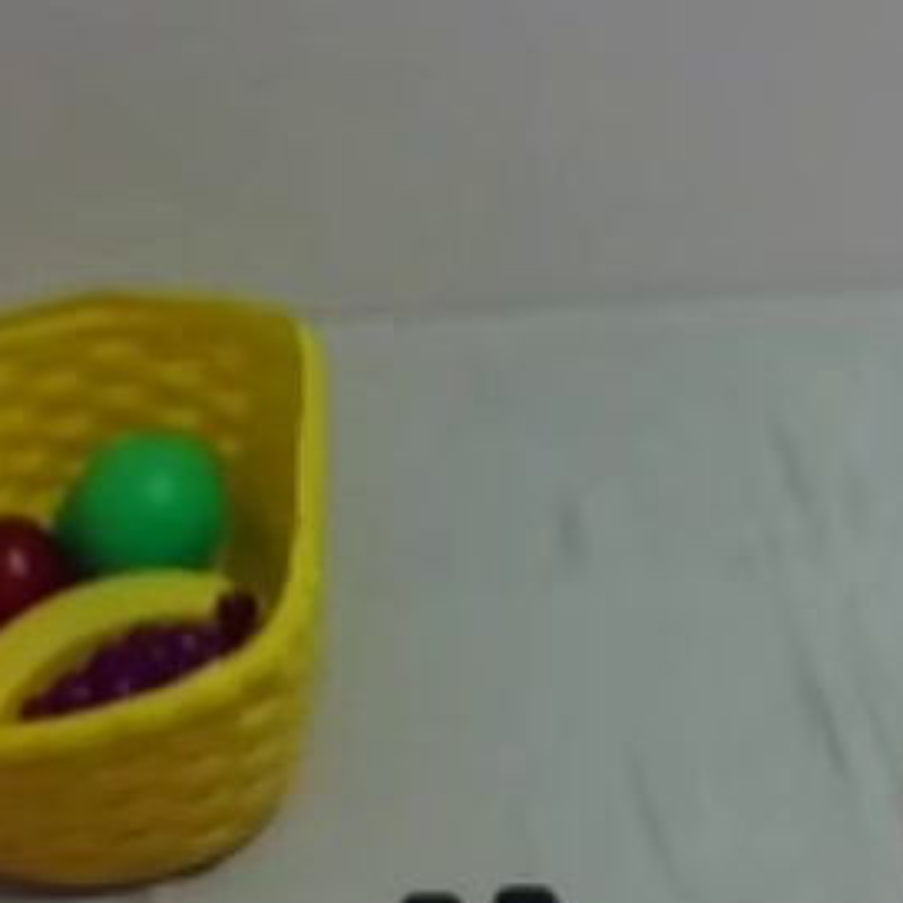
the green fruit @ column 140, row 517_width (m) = 0.065
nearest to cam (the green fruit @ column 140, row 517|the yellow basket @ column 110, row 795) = yellow basket
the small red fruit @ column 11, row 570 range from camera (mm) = 467
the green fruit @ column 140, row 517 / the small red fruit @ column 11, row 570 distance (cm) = 5.4
